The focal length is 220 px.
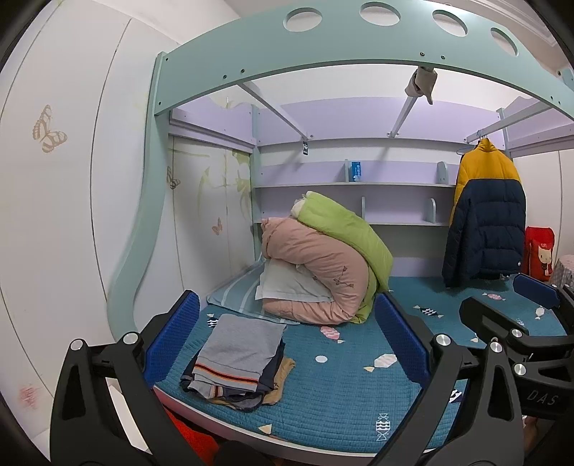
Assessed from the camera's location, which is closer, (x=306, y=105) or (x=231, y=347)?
(x=231, y=347)

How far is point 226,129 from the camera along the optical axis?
3.602ft

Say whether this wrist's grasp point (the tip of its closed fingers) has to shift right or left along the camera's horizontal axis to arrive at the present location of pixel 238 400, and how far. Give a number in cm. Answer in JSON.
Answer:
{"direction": "left", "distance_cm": 12.7}

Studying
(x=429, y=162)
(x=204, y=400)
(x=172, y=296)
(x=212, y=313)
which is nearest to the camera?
(x=204, y=400)

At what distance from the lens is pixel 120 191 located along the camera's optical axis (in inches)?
22.75

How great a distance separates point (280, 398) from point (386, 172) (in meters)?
1.297

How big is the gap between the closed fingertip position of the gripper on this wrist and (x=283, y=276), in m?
0.859

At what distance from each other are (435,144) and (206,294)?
1635 millimetres

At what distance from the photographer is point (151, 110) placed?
0.624 m

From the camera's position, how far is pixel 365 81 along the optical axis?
1156mm

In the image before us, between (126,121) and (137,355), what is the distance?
84.1 centimetres

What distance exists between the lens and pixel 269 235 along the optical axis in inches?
39.70

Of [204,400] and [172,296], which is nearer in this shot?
[204,400]

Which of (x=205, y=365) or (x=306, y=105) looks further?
(x=306, y=105)

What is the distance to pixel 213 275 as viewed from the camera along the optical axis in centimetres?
110.6

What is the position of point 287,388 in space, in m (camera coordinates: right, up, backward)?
(0.002, -0.477, -0.540)

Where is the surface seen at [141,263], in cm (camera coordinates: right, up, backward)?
(-51.5, -11.4, -64.6)

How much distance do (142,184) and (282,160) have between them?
3.253 feet

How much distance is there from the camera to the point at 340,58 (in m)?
0.407

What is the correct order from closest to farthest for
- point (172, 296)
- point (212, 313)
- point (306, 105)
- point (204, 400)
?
point (204, 400)
point (172, 296)
point (212, 313)
point (306, 105)

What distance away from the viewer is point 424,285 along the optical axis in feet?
3.686

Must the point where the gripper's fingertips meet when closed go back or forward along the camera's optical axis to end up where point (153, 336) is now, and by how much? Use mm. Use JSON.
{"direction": "back", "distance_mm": 59}

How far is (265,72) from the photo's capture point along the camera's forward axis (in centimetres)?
47.9

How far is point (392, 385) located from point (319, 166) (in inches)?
49.82

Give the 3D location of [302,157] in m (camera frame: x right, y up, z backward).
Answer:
(0.106, 0.497, -1.414)

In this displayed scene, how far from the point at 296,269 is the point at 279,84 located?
1.324m

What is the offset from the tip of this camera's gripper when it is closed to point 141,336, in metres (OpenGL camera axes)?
(-0.060, -0.009, 0.062)
